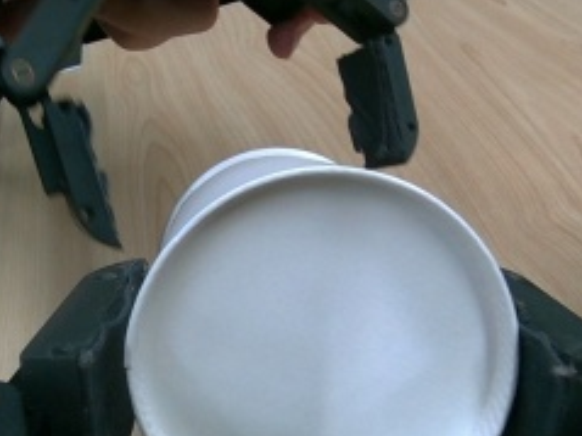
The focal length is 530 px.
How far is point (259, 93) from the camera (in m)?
0.364
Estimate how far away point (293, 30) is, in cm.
18.6
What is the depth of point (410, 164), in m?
0.294
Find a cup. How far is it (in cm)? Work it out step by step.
Position in the image: (322, 381)
Edges: (137, 294), (505, 417)
Span in pixels = √((505 − 137)² + (417 − 294)²) = 388 px
Real span ≈ 5.7 cm
Distance from the camera = focal length × real span / span in pixels = 530 × 5.7 / 388 = 7.8 cm
